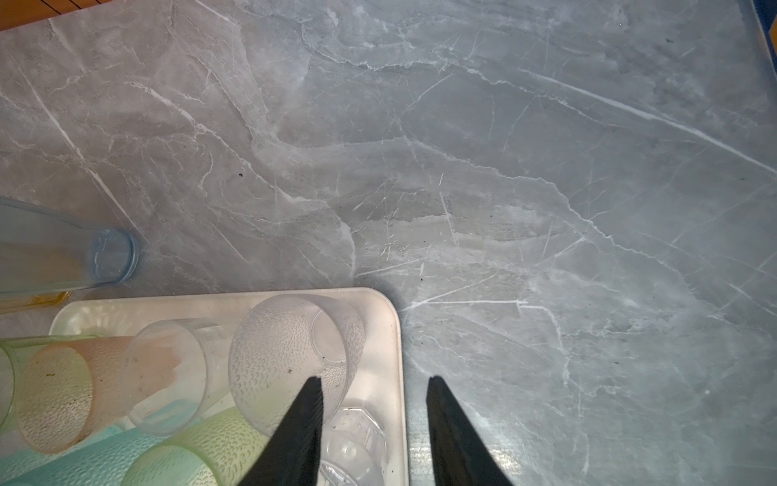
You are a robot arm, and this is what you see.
**For this image, determine the depth of the tray at x=111, y=316. Answer in centimetres. Tell me briefly.**
It's roughly 29.7 cm from the lens.

**How far left or right should I steer the arm to line up with the tray at x=111, y=316 in centimetres? Tell me briefly.**
Should be 28.8 cm left.

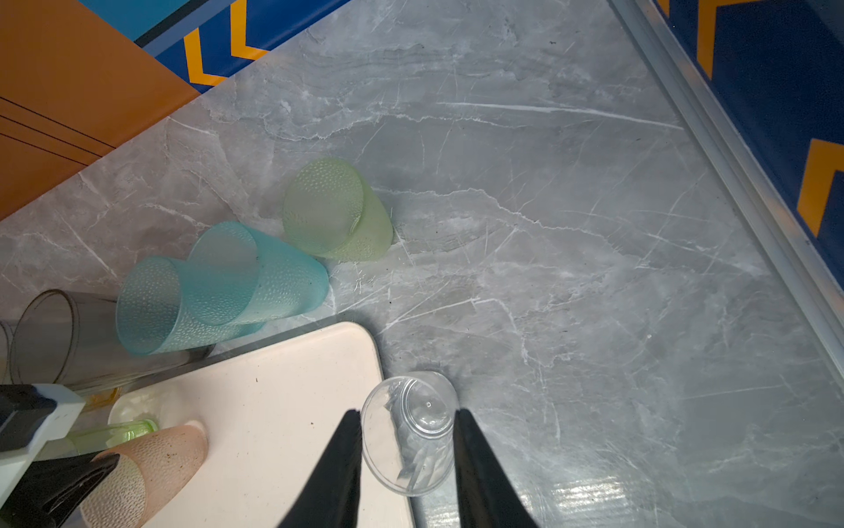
**For this image, determine the depth of the teal tumbler at x=253, y=281. Answer in centimetres. Tell me briefly.**
It's roughly 22.7 cm from the lens.

**How far left or right should I steer the arm to line up with the pale green tumbler at x=335, y=218 in centimetres? Tell me briefly.**
Should be 5.8 cm left.

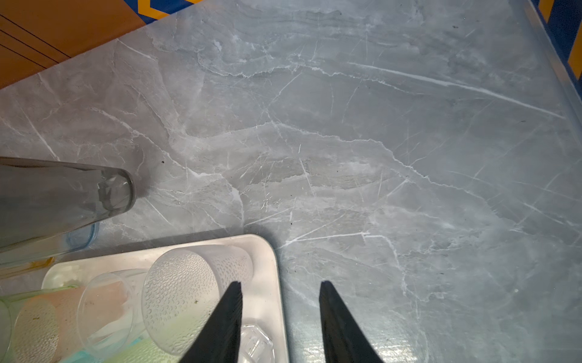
**For this image, determine the depth of the tray at x=73, y=273. Answer in centimetres. Tell me briefly.**
It's roughly 32.1 cm from the lens.

**How far left or right should I steer the arm to line up with the tray at x=73, y=273 in centimetres? Tell me briefly.**
Should be 32.7 cm left.

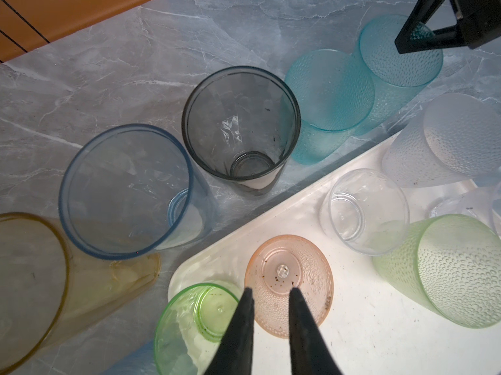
**For this image, determine the depth of the tray at x=383, y=335. Answer in centimetres. Tell me briefly.**
It's roughly 24.2 cm from the lens.

**How far left or right should I steer the arm to line up with the tray at x=383, y=335 in centimetres? Tell me briefly.**
Should be 12.4 cm right.

